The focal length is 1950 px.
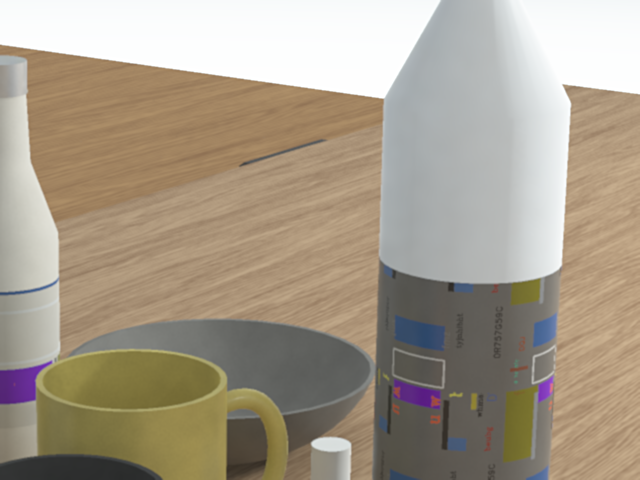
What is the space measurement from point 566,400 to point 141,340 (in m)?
0.27

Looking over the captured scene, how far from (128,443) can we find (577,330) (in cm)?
54.0

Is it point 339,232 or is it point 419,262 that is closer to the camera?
point 419,262

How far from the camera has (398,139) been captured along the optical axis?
902 millimetres

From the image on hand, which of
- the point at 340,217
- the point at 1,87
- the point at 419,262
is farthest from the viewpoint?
the point at 340,217

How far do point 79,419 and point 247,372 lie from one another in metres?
0.32

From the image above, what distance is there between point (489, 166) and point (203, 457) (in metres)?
0.19

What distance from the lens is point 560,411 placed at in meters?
1.19

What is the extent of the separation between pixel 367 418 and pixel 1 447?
242 mm

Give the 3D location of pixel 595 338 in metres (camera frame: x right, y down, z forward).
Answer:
(0.189, 0.067, 1.332)

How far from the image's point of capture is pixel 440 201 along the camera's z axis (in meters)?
0.89

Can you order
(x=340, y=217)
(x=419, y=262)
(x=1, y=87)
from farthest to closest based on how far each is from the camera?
1. (x=340, y=217)
2. (x=1, y=87)
3. (x=419, y=262)

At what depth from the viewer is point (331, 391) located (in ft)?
3.77

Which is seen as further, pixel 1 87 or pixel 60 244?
pixel 60 244

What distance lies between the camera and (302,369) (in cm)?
117.8

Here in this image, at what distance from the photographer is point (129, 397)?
37.97 inches

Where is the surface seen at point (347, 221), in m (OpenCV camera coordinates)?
(0.023, -0.015, 1.628)

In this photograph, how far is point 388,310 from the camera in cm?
92.7

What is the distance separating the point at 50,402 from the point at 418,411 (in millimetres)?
173

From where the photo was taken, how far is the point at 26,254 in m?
1.01

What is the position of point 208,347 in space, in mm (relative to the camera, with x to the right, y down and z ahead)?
(-69, 66, 1196)

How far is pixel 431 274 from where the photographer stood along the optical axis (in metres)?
0.90

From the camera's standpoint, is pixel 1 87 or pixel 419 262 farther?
pixel 1 87
